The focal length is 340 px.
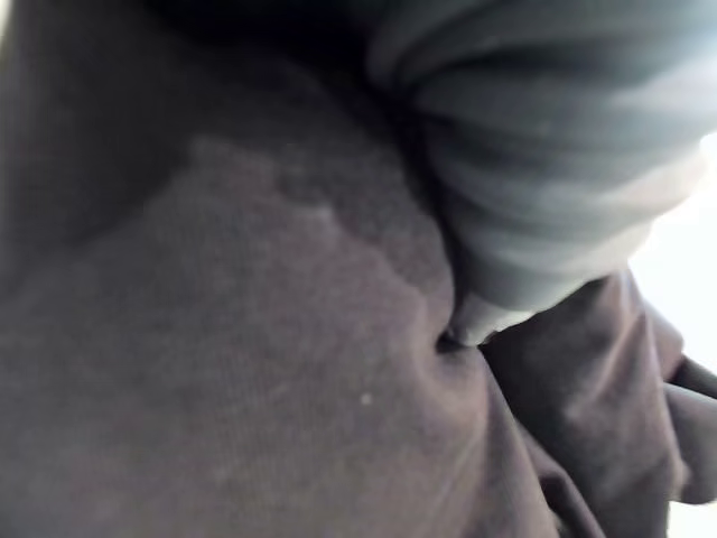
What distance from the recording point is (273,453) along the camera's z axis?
5.9 cm

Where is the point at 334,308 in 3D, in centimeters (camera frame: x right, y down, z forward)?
(-0.6, 0.6, 6.5)

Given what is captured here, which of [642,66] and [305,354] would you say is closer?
[642,66]

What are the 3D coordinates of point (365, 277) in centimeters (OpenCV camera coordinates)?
(0.0, 0.0, 6.7)

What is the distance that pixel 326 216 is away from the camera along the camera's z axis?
0.066m

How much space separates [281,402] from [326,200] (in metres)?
0.039

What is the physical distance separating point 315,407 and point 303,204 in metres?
0.038

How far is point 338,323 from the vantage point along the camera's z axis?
66 millimetres

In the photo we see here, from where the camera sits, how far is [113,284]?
0.177 ft

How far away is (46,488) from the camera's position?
0.164ft

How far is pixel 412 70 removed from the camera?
2.16 inches

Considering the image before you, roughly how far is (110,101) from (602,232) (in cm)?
8.7

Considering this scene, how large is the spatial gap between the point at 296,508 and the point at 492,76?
0.078 m

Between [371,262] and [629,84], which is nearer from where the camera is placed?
[629,84]

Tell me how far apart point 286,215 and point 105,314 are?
0.033 meters

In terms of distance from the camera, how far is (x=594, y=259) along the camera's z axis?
0.222 ft

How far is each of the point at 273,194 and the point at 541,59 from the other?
4.6cm

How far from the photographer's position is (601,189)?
0.055 metres

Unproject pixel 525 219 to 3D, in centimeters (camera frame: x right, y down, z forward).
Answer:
(2.8, -1.1, 6.1)

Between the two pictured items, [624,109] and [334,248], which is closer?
[624,109]

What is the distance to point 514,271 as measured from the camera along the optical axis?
0.227 feet
